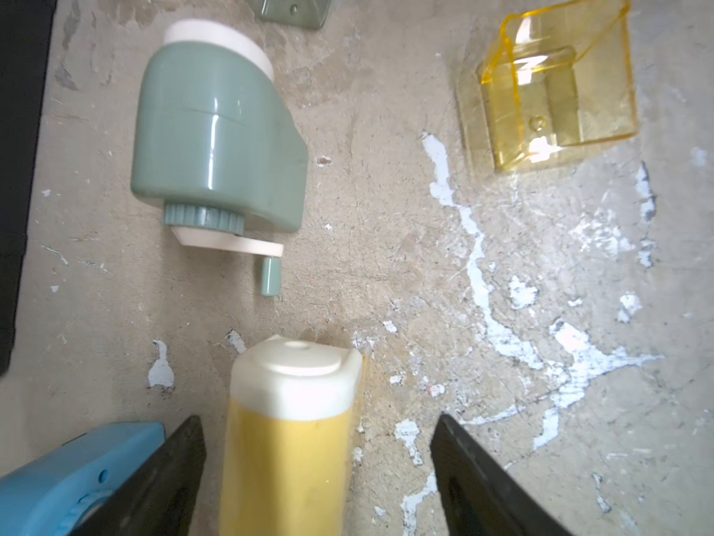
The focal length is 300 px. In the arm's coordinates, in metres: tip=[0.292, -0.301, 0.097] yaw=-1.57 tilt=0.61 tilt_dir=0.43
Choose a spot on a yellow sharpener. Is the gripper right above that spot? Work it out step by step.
Yellow sharpener: at (291, 418)
Going straight down, the gripper lands at: (322, 433)
Error right in the image ≈ -0.008 m
Error up in the image ≈ 0.006 m
Image right, in the arm's axes = (cos(yaw), sin(yaw)) = (cos(-1.57), sin(-1.57)) = (0.001, -1.000)
Image up, in the arm's axes = (-sin(yaw), cos(yaw)) = (1.000, 0.001)
Move = error right · image right + error up · image up = -0.008 · (0.001, -1.000) + 0.006 · (1.000, 0.001) = (0.006, 0.008) m
New position = tip + move = (0.292, -0.301) + (0.006, 0.008) = (0.298, -0.293) m
Distance to move = √(0.006² + 0.008²) = 0.010 m
Lined up (within 0.02 m)? 0.010 < 0.02, so yes
